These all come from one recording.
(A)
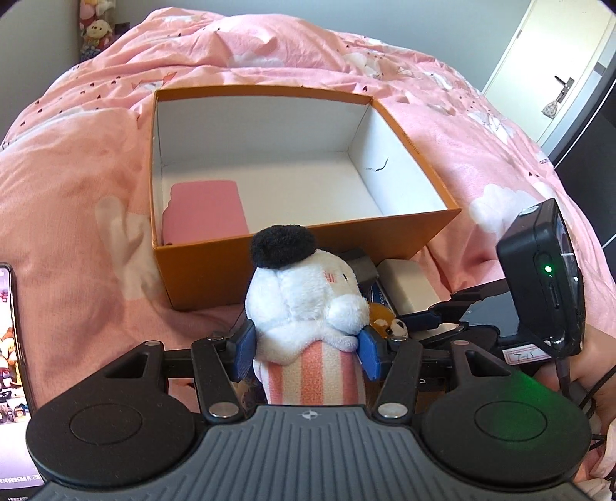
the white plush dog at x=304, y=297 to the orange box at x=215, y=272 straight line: 9.7 cm
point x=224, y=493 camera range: 3.6 cm
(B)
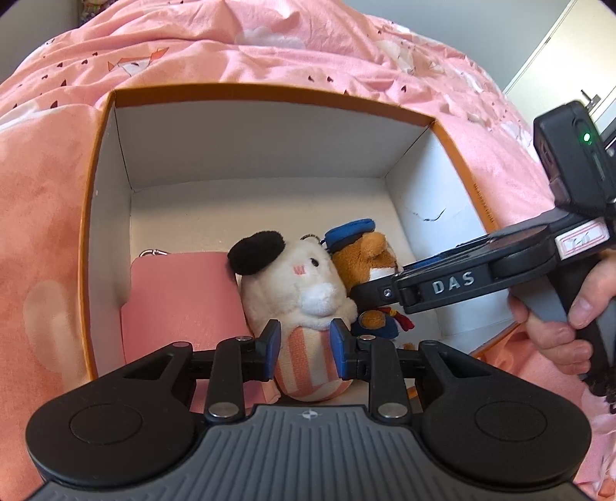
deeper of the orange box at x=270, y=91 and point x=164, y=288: the orange box at x=270, y=91
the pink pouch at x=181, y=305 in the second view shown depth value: 15.7 cm
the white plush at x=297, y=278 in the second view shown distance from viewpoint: 17.2 cm
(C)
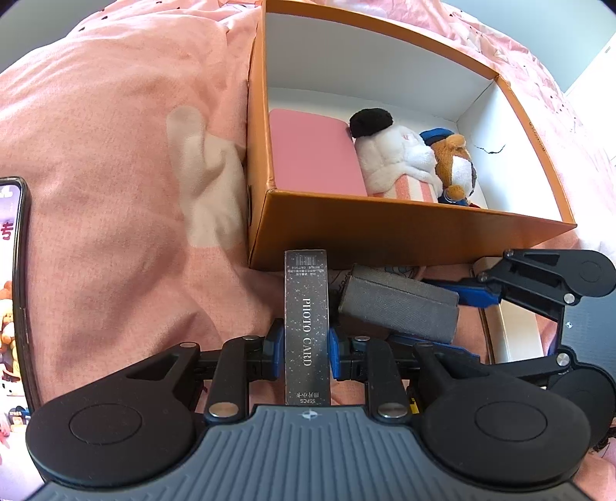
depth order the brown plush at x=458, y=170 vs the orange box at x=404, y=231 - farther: the brown plush
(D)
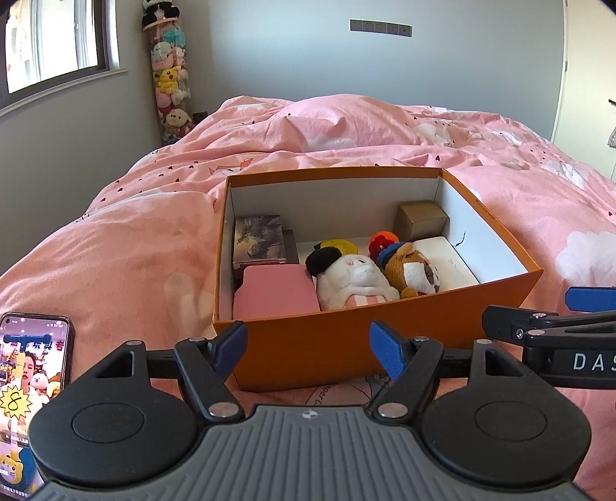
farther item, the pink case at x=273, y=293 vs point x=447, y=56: point x=447, y=56
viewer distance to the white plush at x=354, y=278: 25.5 cm
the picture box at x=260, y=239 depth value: 31.8 cm
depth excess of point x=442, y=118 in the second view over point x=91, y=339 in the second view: 27.3 cm
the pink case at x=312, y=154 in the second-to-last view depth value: 19.5 cm
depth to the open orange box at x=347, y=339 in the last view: 19.8 cm
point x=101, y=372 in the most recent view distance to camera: 6.6 cm
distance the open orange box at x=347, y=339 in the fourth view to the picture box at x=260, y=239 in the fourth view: 16.4 cm
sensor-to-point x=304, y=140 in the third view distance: 19.7 cm
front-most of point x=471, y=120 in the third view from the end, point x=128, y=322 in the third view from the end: point x=128, y=322 in the third view from the end
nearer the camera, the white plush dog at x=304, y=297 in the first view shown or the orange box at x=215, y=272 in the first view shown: the white plush dog
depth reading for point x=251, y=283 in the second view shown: 17.7 cm
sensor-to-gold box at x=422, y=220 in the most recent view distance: 35.3 cm
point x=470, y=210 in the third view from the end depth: 23.5 cm
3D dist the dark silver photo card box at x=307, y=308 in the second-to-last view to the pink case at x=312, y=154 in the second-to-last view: 11.1 cm
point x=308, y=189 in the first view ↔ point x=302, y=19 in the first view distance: 59.9 cm
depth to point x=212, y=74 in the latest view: 169.1 cm
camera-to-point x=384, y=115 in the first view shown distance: 34.8 cm
